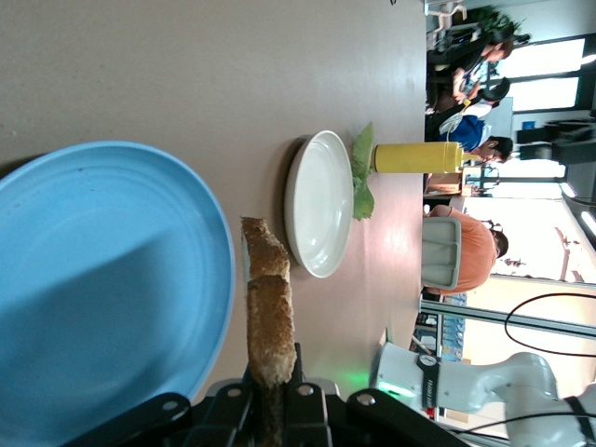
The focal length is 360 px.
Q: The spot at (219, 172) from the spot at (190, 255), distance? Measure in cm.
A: approx. 8.6 cm
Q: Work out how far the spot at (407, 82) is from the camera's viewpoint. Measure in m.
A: approx. 1.074 m
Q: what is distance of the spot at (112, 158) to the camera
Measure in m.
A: approx. 0.222 m
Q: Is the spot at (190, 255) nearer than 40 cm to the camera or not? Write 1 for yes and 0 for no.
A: 1
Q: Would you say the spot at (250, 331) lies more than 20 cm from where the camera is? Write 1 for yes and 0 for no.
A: 0
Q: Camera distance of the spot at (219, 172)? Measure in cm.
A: approx. 33.2 cm
